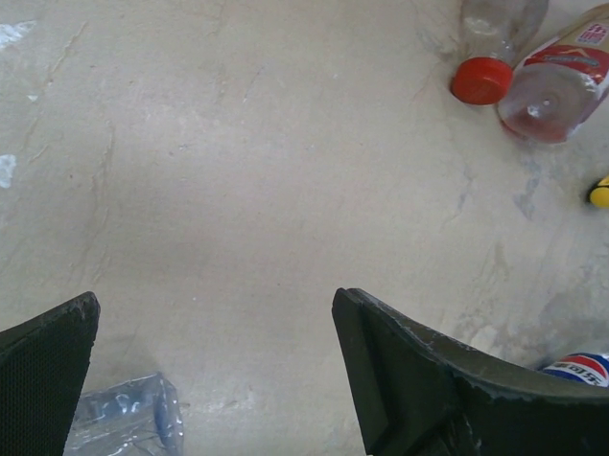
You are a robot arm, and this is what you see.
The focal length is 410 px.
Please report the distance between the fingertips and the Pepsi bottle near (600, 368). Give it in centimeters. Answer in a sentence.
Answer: The separation between the fingertips and the Pepsi bottle near (600, 368) measures 36.1 cm.
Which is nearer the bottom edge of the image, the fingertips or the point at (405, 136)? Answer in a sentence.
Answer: The fingertips are closer to the bottom edge than the point at (405, 136).
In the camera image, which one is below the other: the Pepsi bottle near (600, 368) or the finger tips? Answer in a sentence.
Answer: In the camera image, the Pepsi bottle near (600, 368) is below the finger tips.
